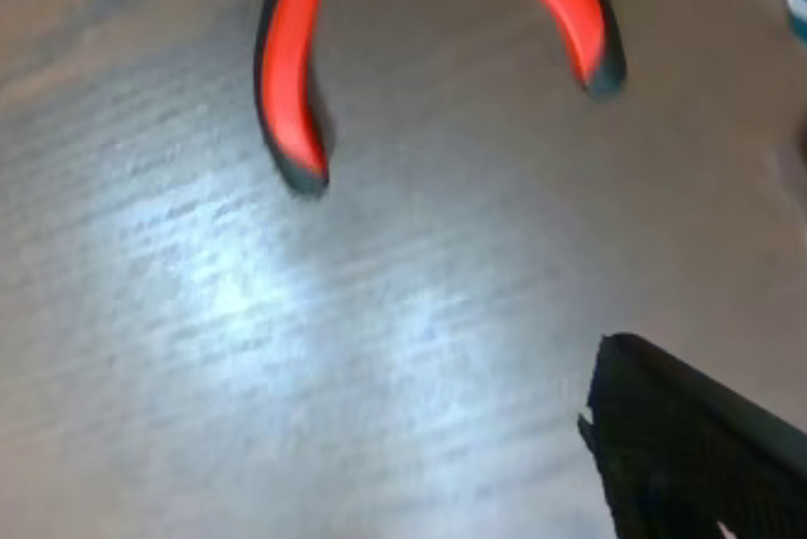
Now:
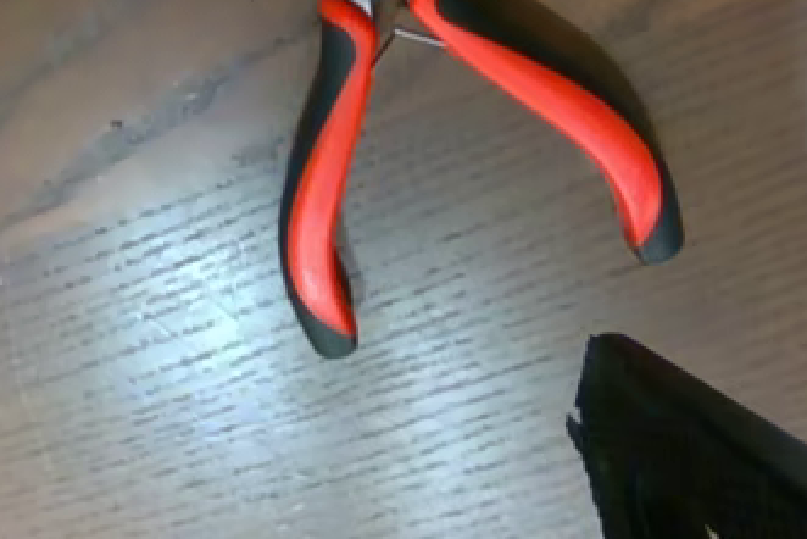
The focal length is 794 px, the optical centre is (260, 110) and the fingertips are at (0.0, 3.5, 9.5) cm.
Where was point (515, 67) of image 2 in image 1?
out of view
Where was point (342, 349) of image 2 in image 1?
[317, 199]
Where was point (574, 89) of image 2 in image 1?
out of view
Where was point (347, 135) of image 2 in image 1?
out of view
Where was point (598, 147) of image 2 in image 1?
out of view
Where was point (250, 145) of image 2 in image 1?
[227, 0]
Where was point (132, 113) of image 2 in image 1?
out of view
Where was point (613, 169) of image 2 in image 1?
[560, 8]
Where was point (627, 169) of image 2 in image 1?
[574, 7]
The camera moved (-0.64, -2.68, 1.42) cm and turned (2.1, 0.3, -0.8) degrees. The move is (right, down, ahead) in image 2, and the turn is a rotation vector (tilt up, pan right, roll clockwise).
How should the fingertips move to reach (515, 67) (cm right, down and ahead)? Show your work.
In image 1: out of view, so can't triangulate
Depth: about 14.8 cm
Right of the camera = (x - centre x) * depth / focal length = (515 - 260) * 14.8 / 794 = 4.8 cm
Down from the camera = (y - centre y) * depth / focal length = (67 - 110) * 14.8 / 794 = -0.8 cm
From the fingertips = (right, down, depth) - fingertips = (4.8, -0.8, 14.8) - (0.0, 3.5, 9.5) = (4.8, -4.3, 5.3) cm
Is that point where the fingertips would close? no
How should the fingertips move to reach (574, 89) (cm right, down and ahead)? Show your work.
In image 1: out of view, so can't triangulate
Depth: about 14.9 cm
Right of the camera = (x - centre x) * depth / focal length = (574 - 260) * 14.9 / 794 = 5.9 cm
Down from the camera = (y - centre y) * depth / focal length = (89 - 110) * 14.9 / 794 = -0.4 cm
From the fingertips = (right, down, depth) - fingertips = (5.9, -0.4, 14.9) - (0.0, 3.5, 9.5) = (5.9, -3.9, 5.4) cm
Is that point where the fingertips would close? no
